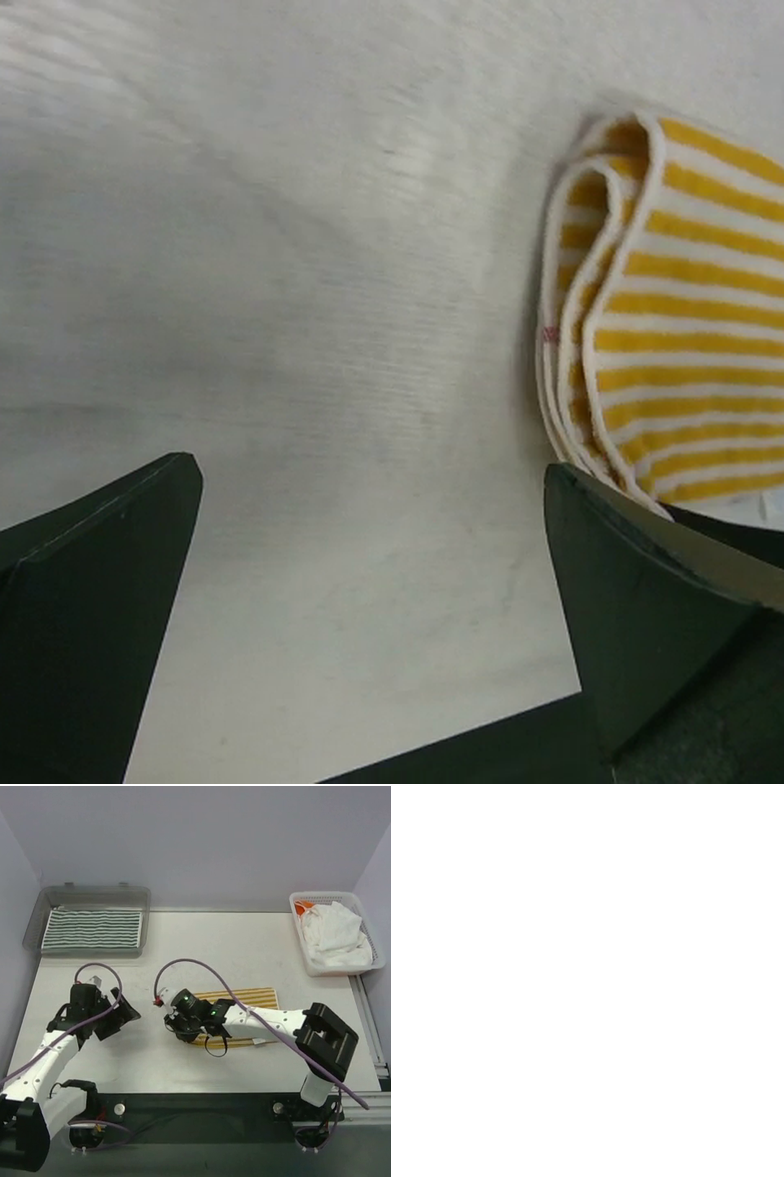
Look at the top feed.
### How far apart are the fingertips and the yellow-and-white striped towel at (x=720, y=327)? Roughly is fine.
About 9 inches

